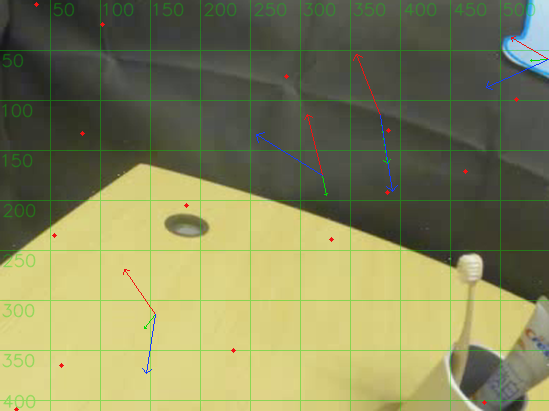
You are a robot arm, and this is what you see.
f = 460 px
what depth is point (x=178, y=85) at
832 mm.
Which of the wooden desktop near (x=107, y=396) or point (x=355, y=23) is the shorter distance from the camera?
Pretty sure it's the wooden desktop near (x=107, y=396).
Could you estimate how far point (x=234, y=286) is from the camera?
Roughly 537 mm.
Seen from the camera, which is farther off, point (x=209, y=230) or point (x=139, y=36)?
Point (x=139, y=36), by depth.
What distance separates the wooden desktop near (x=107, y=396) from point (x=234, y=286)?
The distance is about 235 mm.
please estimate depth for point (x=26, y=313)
I'd say 400 mm.
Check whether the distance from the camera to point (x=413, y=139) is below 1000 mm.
Yes.
